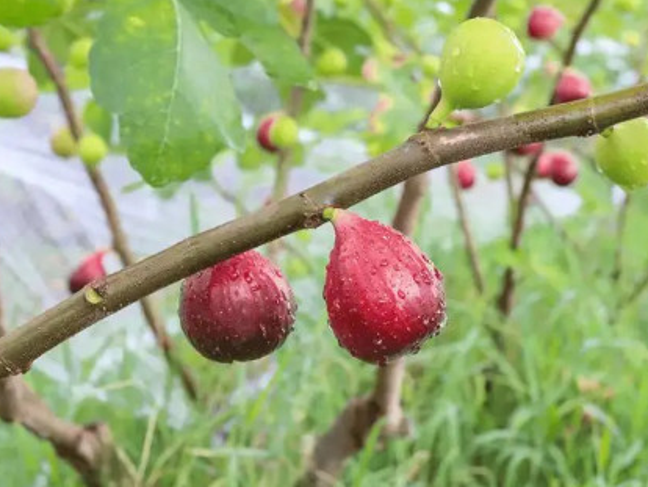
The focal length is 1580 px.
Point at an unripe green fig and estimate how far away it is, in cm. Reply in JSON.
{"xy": [479, 63], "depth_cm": 58.1}
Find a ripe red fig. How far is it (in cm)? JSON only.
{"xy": [381, 290], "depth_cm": 56.1}
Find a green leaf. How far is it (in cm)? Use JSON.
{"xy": [160, 80], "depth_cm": 73.2}
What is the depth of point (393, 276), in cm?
56.3
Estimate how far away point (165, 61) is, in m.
0.74
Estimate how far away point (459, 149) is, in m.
0.56
